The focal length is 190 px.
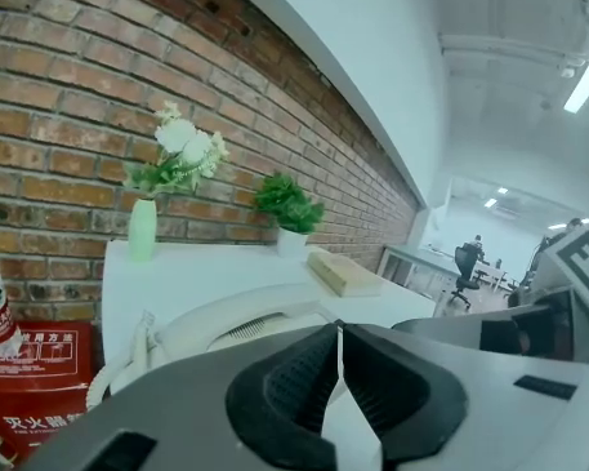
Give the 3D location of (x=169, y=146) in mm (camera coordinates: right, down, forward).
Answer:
(-224, -150, 308)

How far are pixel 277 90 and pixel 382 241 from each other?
5.150 feet

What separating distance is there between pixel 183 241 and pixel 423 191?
2.24 meters

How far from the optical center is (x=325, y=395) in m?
0.09

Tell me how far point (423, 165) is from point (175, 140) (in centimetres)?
192.8

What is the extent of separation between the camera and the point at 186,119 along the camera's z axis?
0.43 meters

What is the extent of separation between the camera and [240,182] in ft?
1.98

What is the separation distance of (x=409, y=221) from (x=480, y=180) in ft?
4.12

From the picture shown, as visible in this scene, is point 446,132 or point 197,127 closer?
point 197,127

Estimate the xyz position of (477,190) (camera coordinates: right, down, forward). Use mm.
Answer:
(4702, -1184, 3594)

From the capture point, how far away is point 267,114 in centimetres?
57.1

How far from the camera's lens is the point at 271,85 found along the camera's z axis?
1.757ft

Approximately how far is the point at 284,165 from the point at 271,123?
6.15 inches

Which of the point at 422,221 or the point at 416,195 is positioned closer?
the point at 416,195

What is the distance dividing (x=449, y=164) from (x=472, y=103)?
0.99 metres

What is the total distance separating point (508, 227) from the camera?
125.14 inches

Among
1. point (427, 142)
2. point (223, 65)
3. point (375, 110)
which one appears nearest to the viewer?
point (223, 65)

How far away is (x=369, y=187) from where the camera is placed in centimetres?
119.2

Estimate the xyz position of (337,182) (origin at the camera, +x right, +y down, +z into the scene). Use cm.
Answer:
(20.7, -26.7, 93.5)

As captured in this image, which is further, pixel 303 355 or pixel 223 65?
pixel 223 65

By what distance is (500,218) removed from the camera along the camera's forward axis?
332.2cm

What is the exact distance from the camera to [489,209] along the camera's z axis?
355.3 centimetres

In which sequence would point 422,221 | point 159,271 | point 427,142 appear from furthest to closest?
point 422,221
point 427,142
point 159,271
